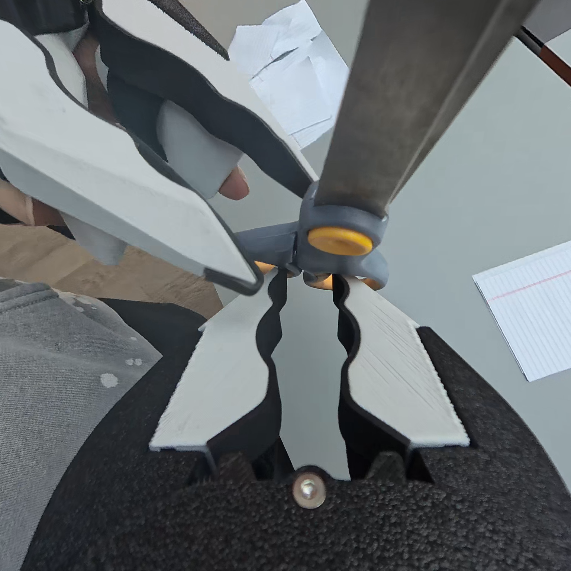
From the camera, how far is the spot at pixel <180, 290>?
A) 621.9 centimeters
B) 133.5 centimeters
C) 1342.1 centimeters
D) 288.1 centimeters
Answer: B)
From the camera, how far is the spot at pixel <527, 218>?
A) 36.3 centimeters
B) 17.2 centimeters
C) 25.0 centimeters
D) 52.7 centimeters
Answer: A)
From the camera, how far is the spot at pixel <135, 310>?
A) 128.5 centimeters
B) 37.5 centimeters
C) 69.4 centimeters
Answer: B)
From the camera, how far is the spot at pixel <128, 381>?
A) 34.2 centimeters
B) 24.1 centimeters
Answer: B)
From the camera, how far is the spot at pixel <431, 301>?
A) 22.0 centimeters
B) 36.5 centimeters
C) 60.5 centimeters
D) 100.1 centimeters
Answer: B)
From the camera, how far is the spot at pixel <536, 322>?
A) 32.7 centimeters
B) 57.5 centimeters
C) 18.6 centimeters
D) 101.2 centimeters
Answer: A)
